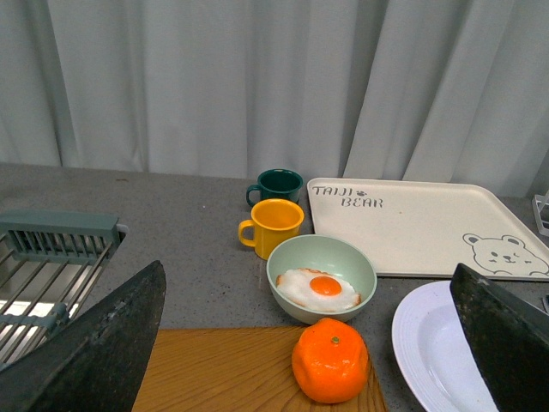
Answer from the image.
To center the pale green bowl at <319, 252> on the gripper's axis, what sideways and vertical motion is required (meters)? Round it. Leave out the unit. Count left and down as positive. -0.05, 0.23
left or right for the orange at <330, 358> right
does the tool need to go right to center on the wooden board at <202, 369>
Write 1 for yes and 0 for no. 0
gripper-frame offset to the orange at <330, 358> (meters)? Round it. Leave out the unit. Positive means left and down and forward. -0.04, 0.21, 0.13
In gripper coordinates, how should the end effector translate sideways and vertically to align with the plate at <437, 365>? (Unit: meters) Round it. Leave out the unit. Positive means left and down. -0.18, 0.28
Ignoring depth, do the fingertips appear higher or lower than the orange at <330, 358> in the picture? higher
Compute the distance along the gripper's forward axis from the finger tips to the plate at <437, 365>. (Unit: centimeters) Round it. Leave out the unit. 17
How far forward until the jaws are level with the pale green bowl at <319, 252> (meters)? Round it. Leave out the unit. 0.31
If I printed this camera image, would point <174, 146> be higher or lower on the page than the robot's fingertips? higher
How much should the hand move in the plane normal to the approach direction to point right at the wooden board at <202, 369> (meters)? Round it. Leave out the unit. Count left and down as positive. 0.08, 0.25
